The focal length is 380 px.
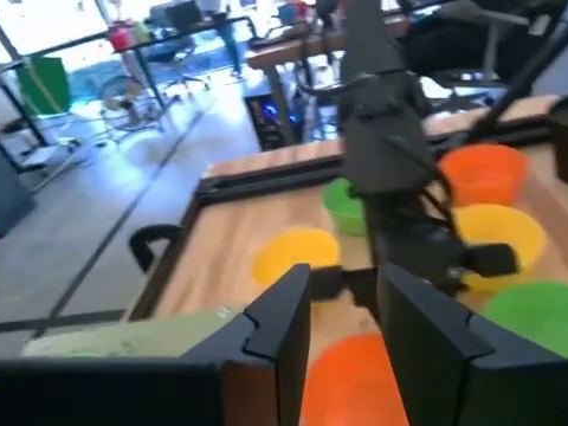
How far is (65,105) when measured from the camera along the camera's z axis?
452.8 centimetres

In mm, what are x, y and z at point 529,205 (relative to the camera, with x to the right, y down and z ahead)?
(346, -11, 513)

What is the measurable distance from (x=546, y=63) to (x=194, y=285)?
2.073 ft

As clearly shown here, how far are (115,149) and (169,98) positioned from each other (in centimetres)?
112.0

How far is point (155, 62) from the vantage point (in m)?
4.752

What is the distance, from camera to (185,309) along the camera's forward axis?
551 millimetres

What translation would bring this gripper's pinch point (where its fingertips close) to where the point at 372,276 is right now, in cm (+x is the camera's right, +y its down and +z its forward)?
(6.0, 3.6, 22.5)

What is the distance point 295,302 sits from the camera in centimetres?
8.0

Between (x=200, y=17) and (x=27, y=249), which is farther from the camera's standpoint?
(x=200, y=17)

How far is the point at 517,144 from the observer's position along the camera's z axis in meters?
0.634

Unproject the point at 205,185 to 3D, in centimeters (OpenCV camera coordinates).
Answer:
(-16.4, -5.8, 82.3)

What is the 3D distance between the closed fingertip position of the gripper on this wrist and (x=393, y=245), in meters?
0.190

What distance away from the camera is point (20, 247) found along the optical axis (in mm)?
2949

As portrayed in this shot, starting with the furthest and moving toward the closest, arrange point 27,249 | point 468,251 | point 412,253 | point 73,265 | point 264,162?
point 27,249
point 73,265
point 264,162
point 468,251
point 412,253

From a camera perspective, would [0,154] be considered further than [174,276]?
Yes

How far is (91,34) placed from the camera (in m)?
4.397

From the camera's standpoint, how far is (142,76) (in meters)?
4.726

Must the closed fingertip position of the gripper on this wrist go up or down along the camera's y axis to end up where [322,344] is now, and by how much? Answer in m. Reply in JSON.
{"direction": "down", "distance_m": 0.130}

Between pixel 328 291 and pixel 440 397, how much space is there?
0.888ft

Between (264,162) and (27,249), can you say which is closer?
(264,162)

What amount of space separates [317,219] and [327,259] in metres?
0.133

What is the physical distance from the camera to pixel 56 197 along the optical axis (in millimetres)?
3607

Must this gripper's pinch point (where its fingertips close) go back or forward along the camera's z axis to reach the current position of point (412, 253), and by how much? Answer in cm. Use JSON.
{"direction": "forward", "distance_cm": 17.3}

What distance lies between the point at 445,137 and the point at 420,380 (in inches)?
27.58

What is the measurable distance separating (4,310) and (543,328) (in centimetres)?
275.3

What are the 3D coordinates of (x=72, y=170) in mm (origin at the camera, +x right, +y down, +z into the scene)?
(-2164, -430, 4088)

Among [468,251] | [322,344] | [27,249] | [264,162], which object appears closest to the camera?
[468,251]
